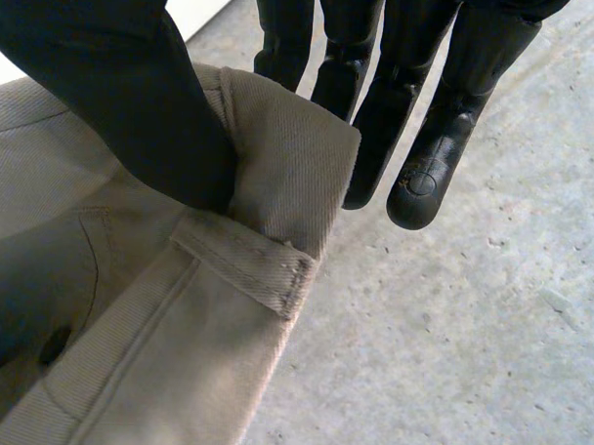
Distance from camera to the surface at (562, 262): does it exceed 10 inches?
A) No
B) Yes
B
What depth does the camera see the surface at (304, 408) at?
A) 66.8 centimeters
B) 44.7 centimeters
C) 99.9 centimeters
A
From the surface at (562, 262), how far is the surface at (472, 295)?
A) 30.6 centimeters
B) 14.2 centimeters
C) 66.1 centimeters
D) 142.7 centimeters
B
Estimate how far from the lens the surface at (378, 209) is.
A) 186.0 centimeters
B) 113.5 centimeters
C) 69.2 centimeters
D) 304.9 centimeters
C
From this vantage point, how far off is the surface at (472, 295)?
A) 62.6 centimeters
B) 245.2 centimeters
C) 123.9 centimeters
A
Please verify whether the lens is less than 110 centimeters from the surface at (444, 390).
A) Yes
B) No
A
